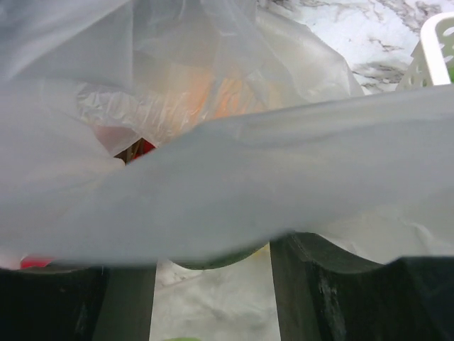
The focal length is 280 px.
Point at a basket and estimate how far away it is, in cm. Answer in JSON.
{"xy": [430, 65], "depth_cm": 18.6}
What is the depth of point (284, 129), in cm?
24.3
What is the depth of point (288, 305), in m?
0.098
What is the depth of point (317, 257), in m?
0.077
